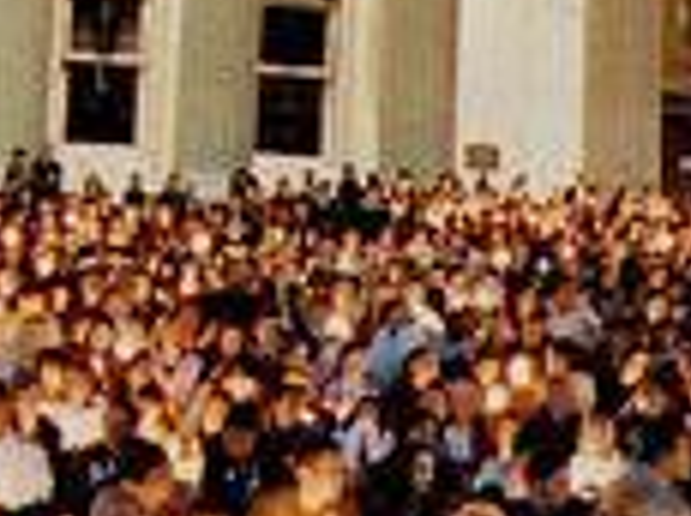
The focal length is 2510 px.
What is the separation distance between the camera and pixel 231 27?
90.6ft

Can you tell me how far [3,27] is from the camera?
88.7 ft

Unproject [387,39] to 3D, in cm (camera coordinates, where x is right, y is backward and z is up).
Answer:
(48, -2767, 243)

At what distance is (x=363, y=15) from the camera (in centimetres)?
3109

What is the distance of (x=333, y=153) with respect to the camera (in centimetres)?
3095

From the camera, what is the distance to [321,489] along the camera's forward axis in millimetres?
8726

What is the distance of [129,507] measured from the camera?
838cm

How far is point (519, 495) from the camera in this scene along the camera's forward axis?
10.1m

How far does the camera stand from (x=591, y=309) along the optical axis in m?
16.4

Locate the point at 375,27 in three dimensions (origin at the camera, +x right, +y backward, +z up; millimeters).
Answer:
(387, -30636, 2833)

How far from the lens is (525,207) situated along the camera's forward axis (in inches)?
903

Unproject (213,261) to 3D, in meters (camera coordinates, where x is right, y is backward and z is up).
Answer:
(-0.93, -18.14, -0.02)

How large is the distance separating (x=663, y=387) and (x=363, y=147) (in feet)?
60.1
